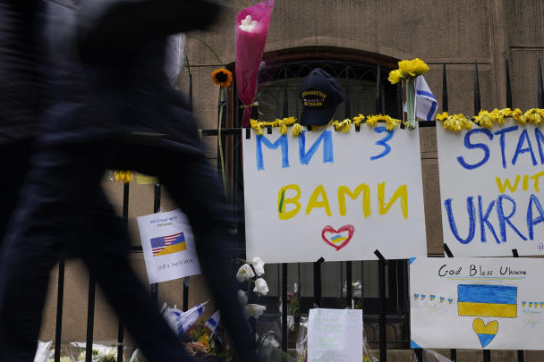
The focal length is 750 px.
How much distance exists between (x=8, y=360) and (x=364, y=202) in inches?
97.8

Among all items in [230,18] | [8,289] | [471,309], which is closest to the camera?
[8,289]

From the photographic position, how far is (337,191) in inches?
161

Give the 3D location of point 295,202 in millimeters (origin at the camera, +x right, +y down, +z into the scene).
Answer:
(127, 117, 4088)

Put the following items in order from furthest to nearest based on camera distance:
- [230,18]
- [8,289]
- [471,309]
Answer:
[230,18] → [471,309] → [8,289]

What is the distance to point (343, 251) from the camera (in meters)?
4.01

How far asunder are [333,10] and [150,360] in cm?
569

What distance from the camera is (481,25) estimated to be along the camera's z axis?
282 inches

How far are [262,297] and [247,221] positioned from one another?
5.51 ft

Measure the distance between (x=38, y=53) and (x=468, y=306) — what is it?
2.64 meters

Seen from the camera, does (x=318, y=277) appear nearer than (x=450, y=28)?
Yes

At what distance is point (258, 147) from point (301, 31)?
10.3 feet

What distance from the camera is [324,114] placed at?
4.33 metres

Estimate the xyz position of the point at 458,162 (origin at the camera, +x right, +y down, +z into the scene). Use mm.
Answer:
(1004, -100, 4158)

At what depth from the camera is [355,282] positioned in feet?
20.3

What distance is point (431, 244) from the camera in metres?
6.45

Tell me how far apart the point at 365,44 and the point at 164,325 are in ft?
17.9

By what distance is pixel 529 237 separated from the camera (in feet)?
13.4

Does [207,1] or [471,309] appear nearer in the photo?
[207,1]

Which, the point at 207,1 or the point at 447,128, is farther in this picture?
the point at 447,128

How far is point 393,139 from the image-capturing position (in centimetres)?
414

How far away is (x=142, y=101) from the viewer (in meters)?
1.93

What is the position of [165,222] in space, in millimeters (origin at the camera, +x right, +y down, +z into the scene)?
(-580, 223, 4040)
